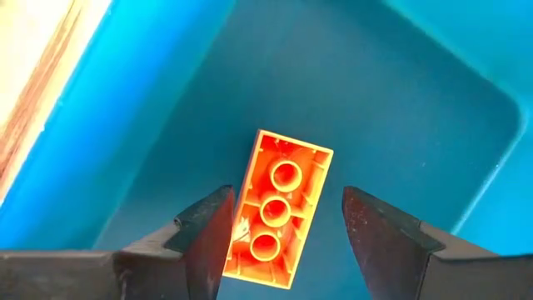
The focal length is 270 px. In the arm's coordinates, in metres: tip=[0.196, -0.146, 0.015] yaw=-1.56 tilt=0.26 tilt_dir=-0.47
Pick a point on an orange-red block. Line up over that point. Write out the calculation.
Orange-red block: at (279, 209)
Where the gripper would land: (289, 193)
Offset right in the picture ≈ -0.003 m
Offset up in the picture ≈ -0.009 m
Picture right, in the arm's axes = (cos(yaw), sin(yaw)) = (cos(-1.56), sin(-1.56)) = (0.011, -1.000)
Picture up, in the arm's axes = (-sin(yaw), cos(yaw)) = (1.000, 0.011)
Move = offset right * picture right + offset up * picture up = -0.003 * (0.011, -1.000) + (-0.009) * (1.000, 0.011) = (-0.009, 0.003) m
New position = tip + move = (0.196, -0.146) + (-0.009, 0.003) = (0.187, -0.143) m
Length of the move = sqrt((-0.009)^2 + 0.003^2) = 0.009 m
Already lined up (within 0.02 m)? 0.009 < 0.02, so yes
